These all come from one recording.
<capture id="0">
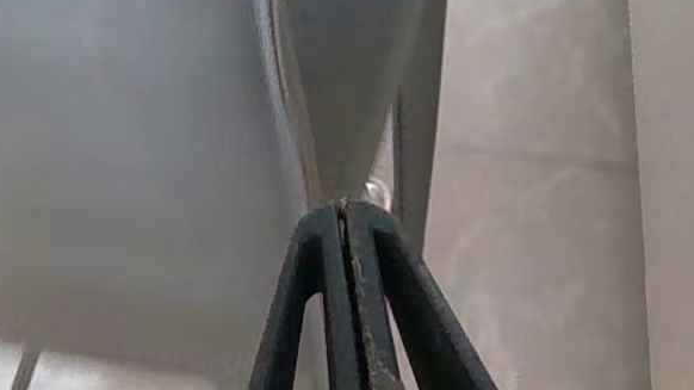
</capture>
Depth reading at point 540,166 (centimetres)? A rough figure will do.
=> Point 540,166 sits about 109 centimeters away.
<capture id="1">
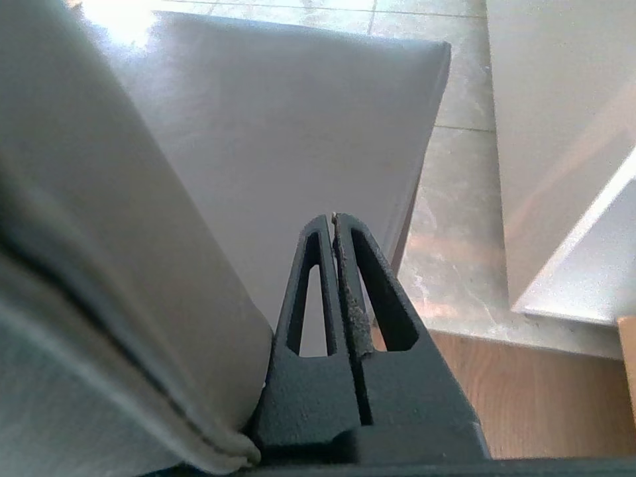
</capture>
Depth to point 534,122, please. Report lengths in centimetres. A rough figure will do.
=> Maybe 87 centimeters.
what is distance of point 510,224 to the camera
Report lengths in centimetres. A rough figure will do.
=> Around 91 centimeters.
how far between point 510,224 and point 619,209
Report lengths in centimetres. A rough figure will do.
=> approx 19 centimeters
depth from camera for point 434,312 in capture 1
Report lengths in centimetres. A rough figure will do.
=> Around 84 centimeters.
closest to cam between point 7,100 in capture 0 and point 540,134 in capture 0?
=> Point 7,100 in capture 0, it seems.
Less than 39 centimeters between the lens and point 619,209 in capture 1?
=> no
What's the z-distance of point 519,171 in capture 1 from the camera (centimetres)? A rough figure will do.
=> 90 centimeters, roughly.
